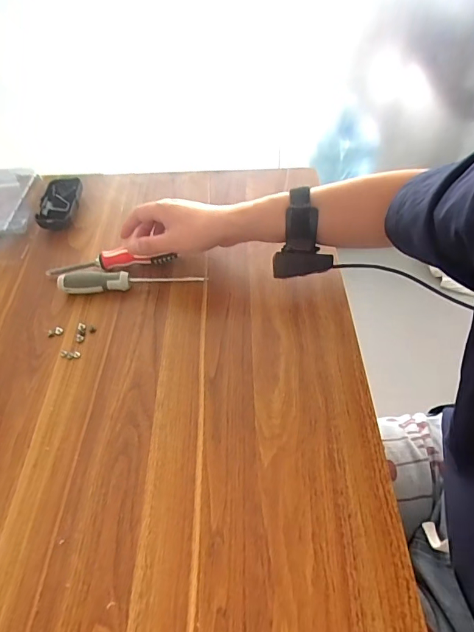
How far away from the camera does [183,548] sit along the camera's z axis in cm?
34.5

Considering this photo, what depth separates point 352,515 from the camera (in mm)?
357

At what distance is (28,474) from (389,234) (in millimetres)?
421

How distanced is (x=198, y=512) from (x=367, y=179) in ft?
1.239

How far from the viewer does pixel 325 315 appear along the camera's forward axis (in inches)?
19.62

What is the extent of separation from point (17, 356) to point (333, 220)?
15.87 inches

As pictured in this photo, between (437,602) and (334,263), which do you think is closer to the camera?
(437,602)

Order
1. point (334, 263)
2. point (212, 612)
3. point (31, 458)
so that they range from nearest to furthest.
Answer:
point (212, 612)
point (31, 458)
point (334, 263)

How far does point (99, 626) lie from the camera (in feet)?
1.033

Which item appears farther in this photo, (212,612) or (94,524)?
(94,524)

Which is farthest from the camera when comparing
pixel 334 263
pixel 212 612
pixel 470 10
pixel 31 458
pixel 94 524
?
pixel 470 10

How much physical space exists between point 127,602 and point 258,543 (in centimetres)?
11.2

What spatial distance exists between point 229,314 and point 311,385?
0.138 meters

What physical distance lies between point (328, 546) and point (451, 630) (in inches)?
6.48

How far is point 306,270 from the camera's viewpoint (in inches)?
20.01

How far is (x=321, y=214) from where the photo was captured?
18.96 inches

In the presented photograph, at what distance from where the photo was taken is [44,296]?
1.785 feet

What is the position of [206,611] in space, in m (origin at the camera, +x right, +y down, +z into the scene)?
(-0.023, 0.228, 0.317)

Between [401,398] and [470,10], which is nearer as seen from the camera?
[401,398]

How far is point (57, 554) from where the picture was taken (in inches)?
13.61

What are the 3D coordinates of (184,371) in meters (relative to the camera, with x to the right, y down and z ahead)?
(-0.058, 0.061, 0.457)

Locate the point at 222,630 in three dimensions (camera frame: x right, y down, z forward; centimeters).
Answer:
(-1.1, 23.7, 31.0)

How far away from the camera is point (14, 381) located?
45.8 centimetres
